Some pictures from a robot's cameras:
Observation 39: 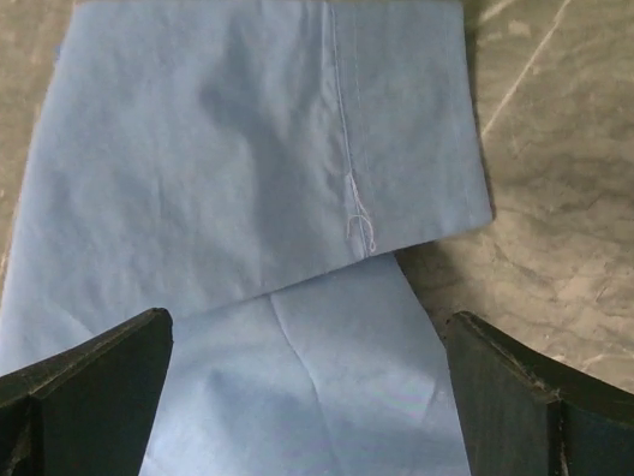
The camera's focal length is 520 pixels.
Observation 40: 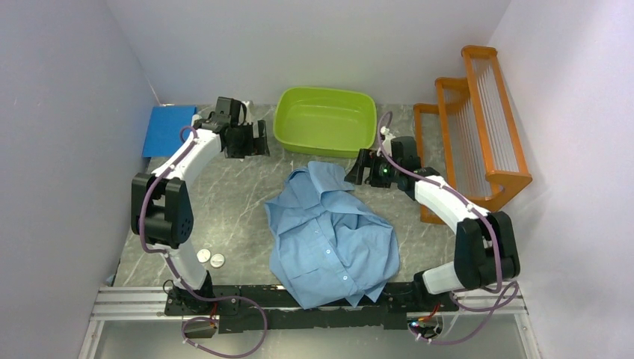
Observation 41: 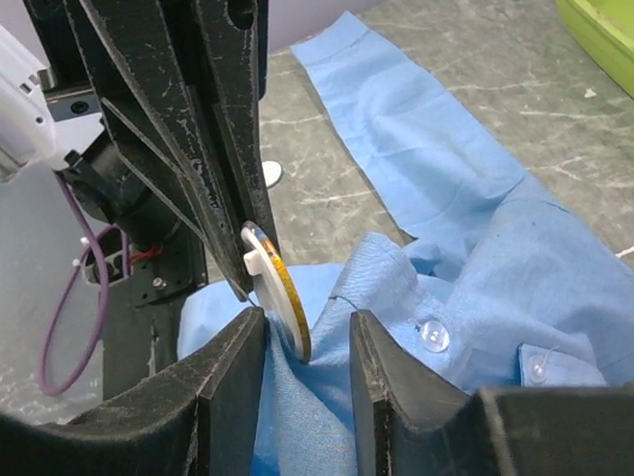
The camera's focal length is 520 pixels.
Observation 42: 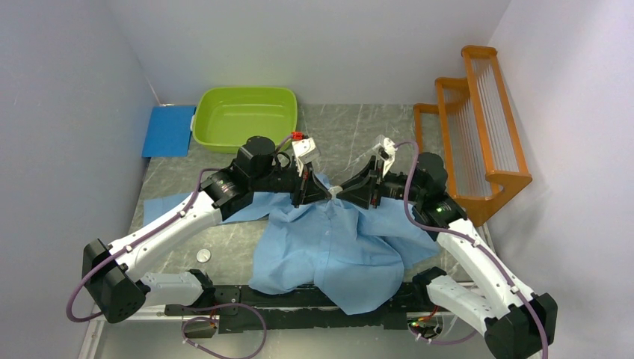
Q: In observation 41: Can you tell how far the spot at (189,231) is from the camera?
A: 58.6 centimetres
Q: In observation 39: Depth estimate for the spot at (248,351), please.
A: 20.4 centimetres
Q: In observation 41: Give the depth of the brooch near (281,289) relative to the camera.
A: 14.5 centimetres
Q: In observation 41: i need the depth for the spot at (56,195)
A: 71.9 centimetres
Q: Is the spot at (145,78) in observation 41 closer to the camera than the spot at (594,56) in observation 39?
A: yes
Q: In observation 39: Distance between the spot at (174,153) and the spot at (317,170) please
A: 5.5 centimetres
